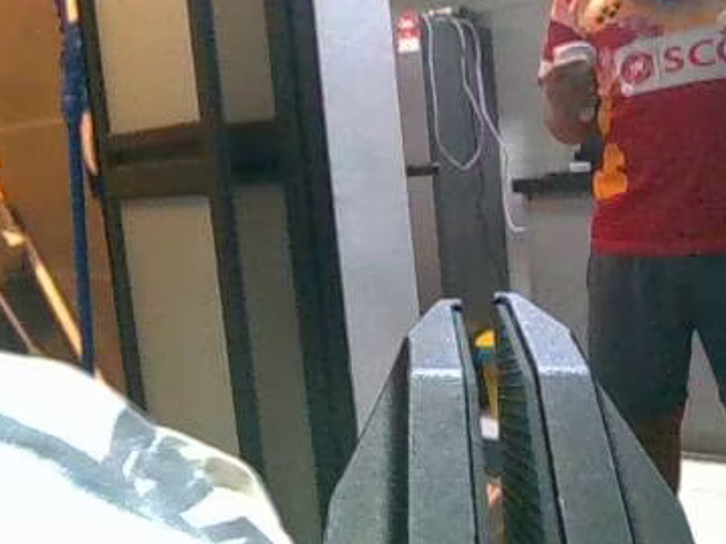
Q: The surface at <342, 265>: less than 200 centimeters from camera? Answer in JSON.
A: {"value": true}
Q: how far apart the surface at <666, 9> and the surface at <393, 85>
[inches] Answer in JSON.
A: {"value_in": 16.4}
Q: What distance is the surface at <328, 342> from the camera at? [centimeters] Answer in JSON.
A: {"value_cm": 106.4}
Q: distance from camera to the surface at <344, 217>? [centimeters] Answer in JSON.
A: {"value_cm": 109.3}
